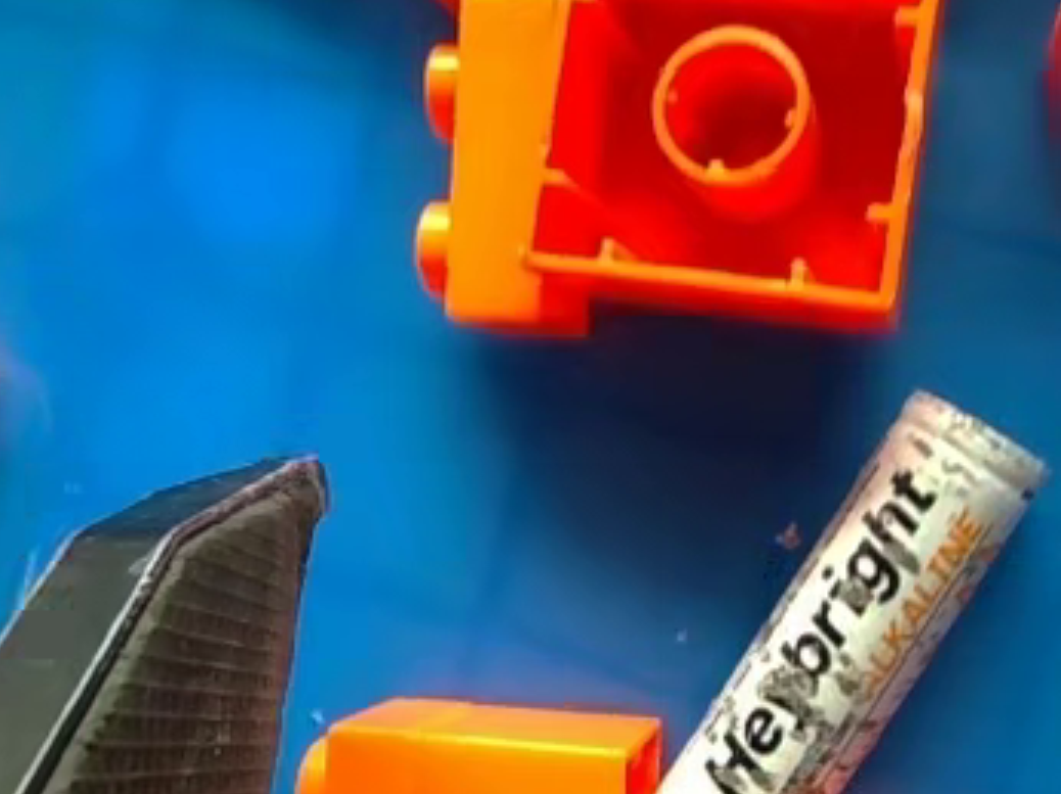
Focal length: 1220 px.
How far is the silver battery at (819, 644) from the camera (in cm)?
11.2
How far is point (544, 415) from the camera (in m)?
0.12
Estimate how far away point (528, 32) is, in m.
0.11
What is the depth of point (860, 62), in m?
0.11
